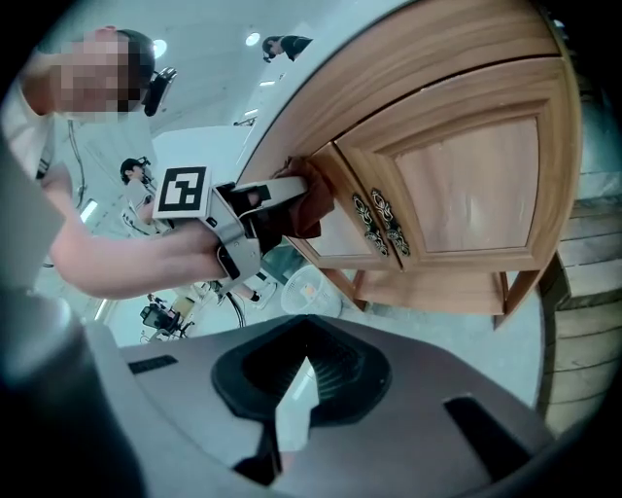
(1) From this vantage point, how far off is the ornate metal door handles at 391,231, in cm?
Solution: 21.2 centimetres or so.
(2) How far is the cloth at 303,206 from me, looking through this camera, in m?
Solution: It's about 0.203 metres away.
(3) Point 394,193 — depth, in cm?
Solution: Close to 17.2 centimetres.
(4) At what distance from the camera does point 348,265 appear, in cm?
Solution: 37.6 centimetres, roughly.
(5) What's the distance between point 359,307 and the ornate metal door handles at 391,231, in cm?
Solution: I get 54.2 centimetres.
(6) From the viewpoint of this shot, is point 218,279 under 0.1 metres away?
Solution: nope
